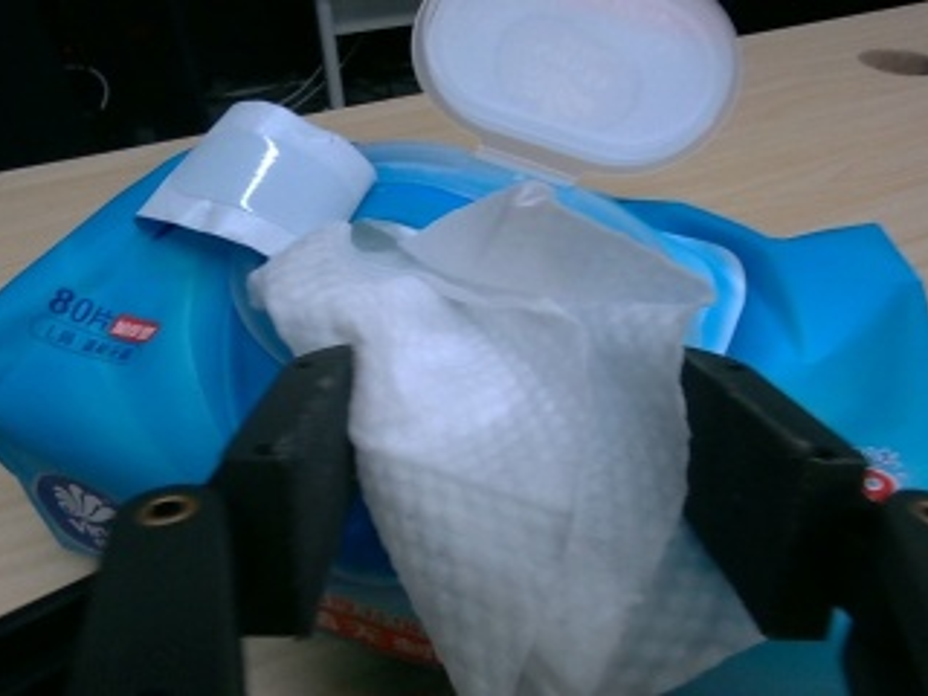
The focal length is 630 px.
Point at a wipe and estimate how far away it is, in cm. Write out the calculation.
Pixel: (508, 314)
Edges: (376, 520), (680, 363)
Size in pixels = √((680 − 376)² + (520 − 363)²) = 342 px
Real size ≈ 4.9 cm
Distance from the camera = focal length × real size ÷ size in pixels = 630 × 4.9 ÷ 342 = 9.0 cm
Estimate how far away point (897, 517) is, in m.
0.061
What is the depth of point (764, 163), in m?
0.308
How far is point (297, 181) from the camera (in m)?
0.142
